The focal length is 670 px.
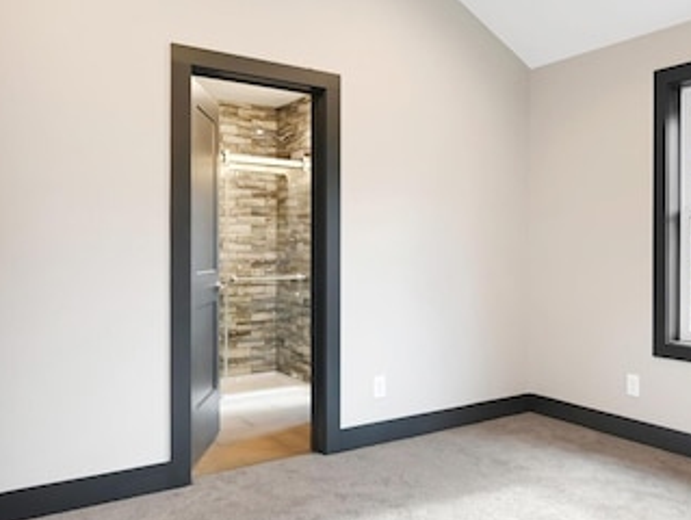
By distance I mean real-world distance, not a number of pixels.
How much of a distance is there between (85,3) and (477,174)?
247cm

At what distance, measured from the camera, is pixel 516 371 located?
4.67 metres

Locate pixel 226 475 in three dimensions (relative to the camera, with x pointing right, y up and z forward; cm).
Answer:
(-59, -110, 367)

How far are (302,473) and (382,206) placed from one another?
1.57 m

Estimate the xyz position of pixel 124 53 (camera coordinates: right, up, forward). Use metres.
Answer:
(-1.03, 0.99, 3.35)

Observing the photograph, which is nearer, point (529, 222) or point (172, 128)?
point (172, 128)

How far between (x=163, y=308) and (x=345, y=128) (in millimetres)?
1419

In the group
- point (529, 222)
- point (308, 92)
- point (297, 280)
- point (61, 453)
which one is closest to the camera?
point (61, 453)

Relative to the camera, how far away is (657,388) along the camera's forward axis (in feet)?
12.3

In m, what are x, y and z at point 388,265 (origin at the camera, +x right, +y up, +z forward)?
(0.28, -0.03, 4.13)

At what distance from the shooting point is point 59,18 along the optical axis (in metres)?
3.20

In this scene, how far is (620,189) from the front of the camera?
3936mm

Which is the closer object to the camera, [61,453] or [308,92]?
[61,453]

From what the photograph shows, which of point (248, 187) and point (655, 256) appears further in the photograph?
point (248, 187)

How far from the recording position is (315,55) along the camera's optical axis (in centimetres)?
384

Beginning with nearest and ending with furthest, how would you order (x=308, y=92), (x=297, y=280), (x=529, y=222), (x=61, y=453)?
(x=61, y=453), (x=308, y=92), (x=529, y=222), (x=297, y=280)

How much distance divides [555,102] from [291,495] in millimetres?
2958

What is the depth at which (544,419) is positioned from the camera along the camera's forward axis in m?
4.50

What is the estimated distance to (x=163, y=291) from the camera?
347cm

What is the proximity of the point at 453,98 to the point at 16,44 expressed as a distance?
244 centimetres

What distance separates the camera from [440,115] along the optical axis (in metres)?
4.27

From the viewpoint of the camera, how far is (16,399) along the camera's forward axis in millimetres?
3173

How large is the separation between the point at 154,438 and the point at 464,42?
2.99 metres
